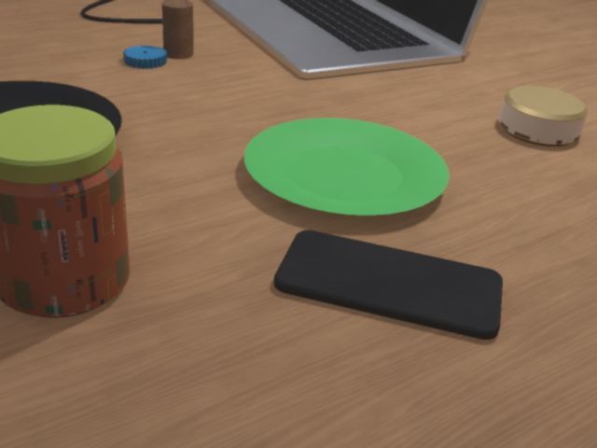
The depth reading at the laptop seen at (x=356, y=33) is 955 mm.
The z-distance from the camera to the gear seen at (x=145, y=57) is 820 mm.
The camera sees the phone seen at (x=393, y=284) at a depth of 493 mm.
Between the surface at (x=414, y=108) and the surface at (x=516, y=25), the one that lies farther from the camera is the surface at (x=516, y=25).
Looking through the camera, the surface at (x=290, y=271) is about 497 mm away.
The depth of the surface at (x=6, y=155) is 392 mm.
